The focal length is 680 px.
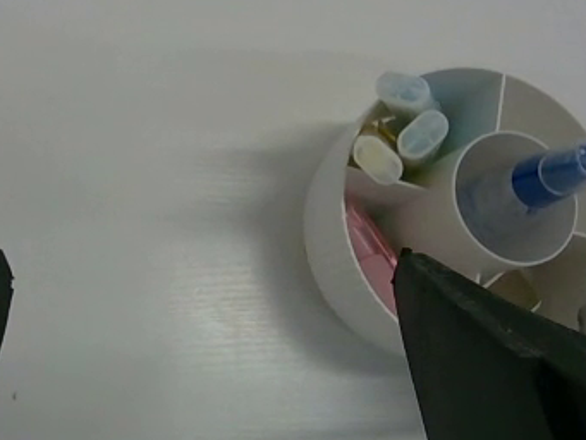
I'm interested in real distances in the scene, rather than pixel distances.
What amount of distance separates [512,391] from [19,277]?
31.9cm

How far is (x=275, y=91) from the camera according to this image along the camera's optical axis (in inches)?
16.48

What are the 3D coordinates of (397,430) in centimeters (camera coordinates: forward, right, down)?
(39.6, 5.9, 11.9)

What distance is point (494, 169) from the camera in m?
0.319

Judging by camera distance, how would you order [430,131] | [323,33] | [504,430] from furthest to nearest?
[323,33] → [430,131] → [504,430]

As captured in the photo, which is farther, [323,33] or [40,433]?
[323,33]

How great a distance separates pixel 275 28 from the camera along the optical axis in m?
0.428

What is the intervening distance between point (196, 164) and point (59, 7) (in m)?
0.128

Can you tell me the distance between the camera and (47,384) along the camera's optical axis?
351 millimetres

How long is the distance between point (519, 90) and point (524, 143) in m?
0.058

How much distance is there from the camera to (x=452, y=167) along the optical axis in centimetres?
30.7

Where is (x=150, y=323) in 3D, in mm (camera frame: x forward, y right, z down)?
(371, -79, 58)

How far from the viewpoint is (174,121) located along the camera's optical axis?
1.306 ft

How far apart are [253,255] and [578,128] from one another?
7.48 inches

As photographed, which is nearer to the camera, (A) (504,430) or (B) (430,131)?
(A) (504,430)

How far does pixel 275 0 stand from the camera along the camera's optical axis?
431 mm

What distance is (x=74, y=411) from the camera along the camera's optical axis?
352mm

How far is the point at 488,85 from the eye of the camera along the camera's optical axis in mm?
356

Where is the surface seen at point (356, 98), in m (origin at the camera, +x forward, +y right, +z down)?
(0.432, 0.040, -0.078)

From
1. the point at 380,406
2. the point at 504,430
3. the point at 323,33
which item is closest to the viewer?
the point at 504,430

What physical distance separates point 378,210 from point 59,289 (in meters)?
0.177

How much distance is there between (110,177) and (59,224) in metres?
0.039

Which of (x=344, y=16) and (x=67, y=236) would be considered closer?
(x=67, y=236)
